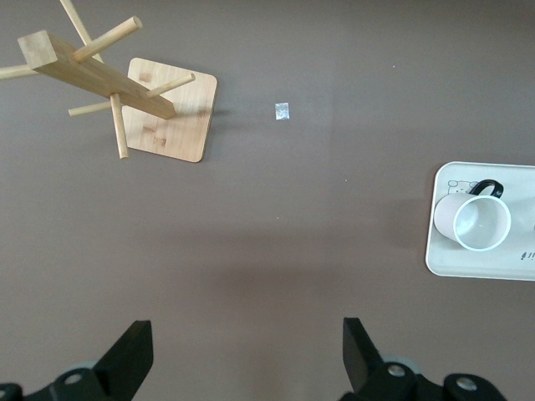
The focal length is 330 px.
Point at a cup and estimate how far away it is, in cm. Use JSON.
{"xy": [472, 219], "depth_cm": 61.4}
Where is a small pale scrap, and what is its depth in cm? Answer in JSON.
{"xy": [281, 108], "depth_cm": 59.2}
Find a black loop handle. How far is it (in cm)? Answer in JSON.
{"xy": [496, 192], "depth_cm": 53.7}
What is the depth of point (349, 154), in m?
0.601
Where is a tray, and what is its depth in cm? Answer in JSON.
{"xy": [512, 261], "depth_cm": 62.4}
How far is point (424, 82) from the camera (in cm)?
58.2
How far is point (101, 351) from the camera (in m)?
0.659
